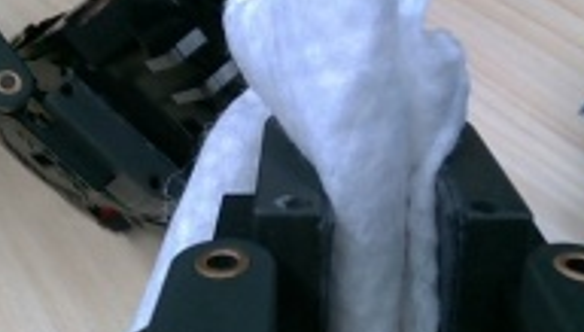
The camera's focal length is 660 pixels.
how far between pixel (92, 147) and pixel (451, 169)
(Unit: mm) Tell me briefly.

Approximately 84mm.

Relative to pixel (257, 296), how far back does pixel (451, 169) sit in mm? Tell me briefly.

Estimated 21mm.

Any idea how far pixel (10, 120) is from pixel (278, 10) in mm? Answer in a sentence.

It's about 76mm.

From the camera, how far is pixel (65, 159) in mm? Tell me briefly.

147mm, roughly.

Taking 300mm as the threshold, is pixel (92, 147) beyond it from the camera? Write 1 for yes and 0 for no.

0

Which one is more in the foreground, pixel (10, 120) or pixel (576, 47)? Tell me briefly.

pixel (10, 120)

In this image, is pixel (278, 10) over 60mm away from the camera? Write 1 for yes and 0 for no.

1

